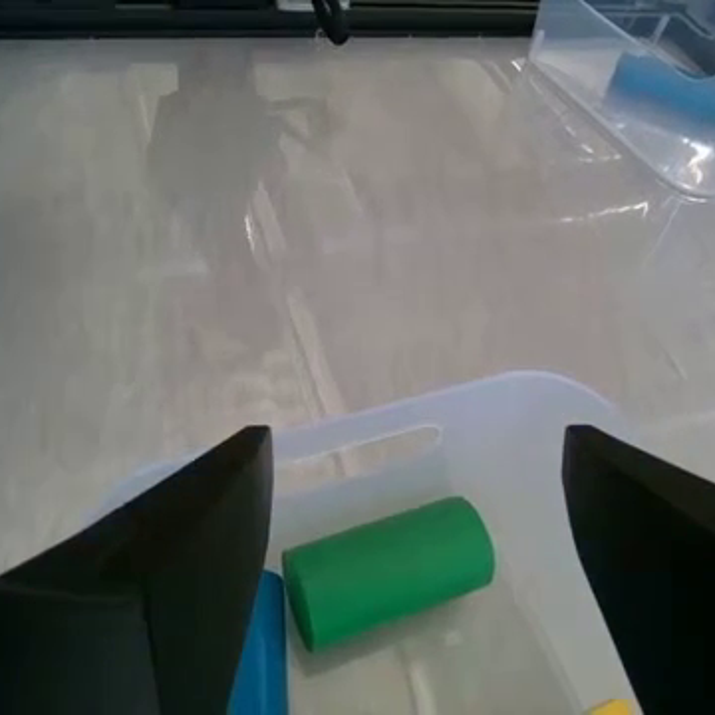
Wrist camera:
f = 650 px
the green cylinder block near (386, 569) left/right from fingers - 0.001 meters left
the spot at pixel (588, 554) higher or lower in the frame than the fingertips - lower
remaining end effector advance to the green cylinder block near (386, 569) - 0.059 meters
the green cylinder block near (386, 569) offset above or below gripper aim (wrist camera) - 0.068 meters down
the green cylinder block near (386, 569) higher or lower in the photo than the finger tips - lower
